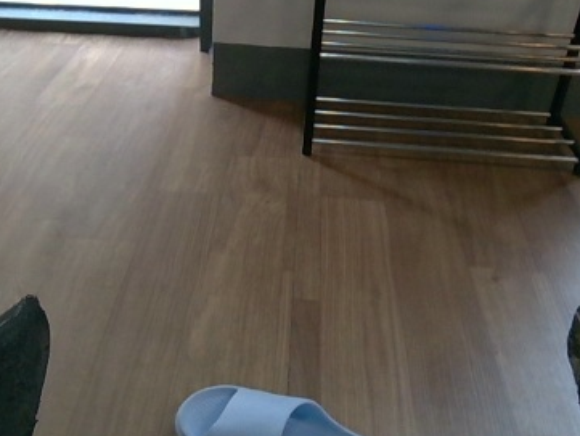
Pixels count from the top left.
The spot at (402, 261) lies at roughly 90 cm from the camera.
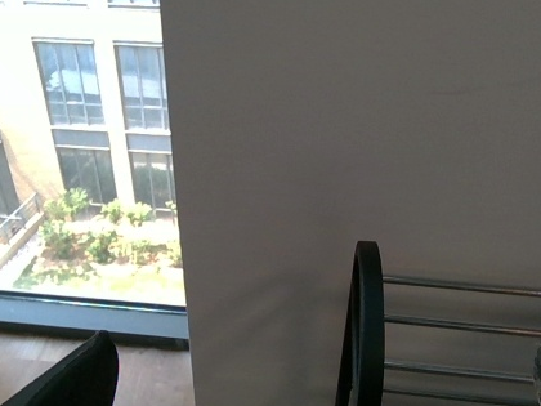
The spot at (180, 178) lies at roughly 52 cm from the camera.
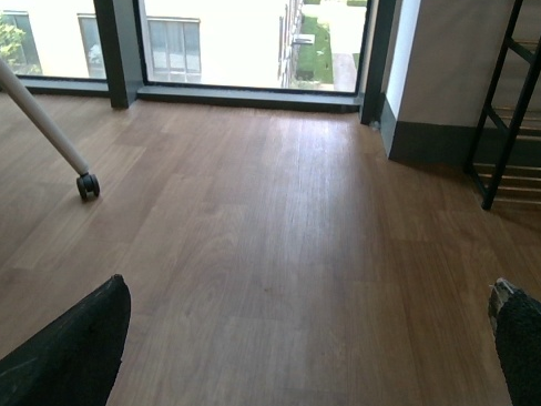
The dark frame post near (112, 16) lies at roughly 136 cm from the camera.
